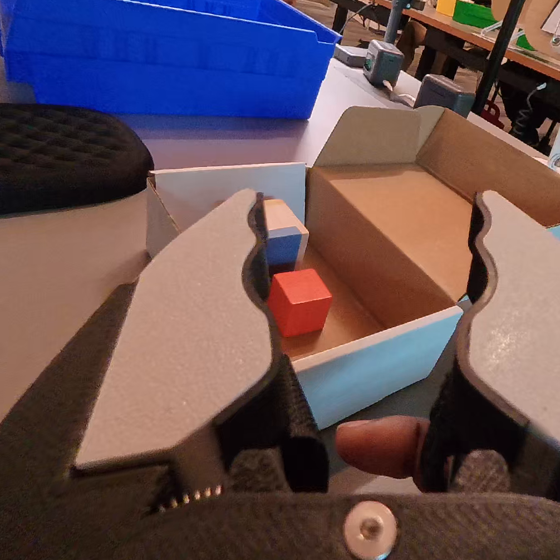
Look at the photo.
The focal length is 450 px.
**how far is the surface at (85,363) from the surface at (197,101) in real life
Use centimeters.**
41.9

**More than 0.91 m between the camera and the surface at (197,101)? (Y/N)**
N

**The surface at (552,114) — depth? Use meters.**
1.699

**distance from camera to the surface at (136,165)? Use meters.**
0.339

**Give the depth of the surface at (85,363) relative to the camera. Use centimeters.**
8.4

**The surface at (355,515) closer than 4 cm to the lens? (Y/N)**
N

